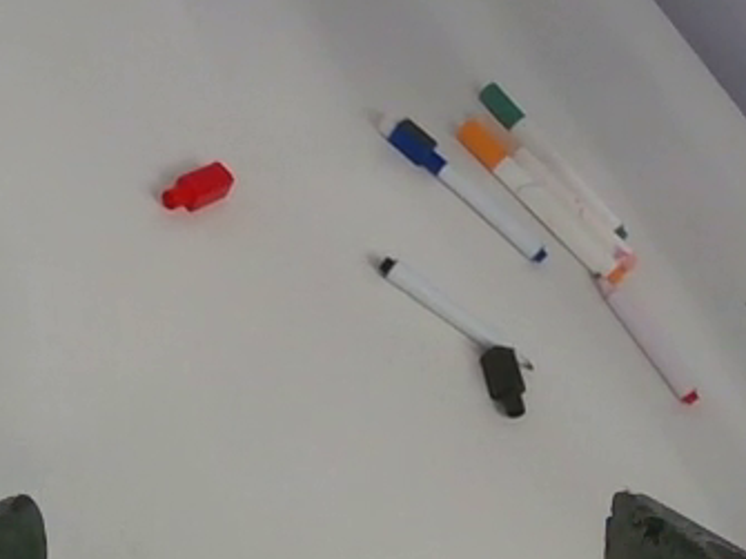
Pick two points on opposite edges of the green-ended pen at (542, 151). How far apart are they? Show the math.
Physical size ≈ 11.9 cm
Endpoints: (485, 87), (617, 237)
Apparent size = √((617 - 485)² + (237 - 87)²) = 200 px
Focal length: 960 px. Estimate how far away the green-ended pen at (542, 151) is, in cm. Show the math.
Distance = focal length × physical size / apparent size = 960 × 11.9 / 200 = 57.1 cm
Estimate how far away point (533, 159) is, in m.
0.542
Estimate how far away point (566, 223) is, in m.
0.524
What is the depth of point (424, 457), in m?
0.395
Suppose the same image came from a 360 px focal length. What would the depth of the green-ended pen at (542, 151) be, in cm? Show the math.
Distance = focal length × physical size / apparent size = 360 × 11.9 / 200 = 21.4 cm
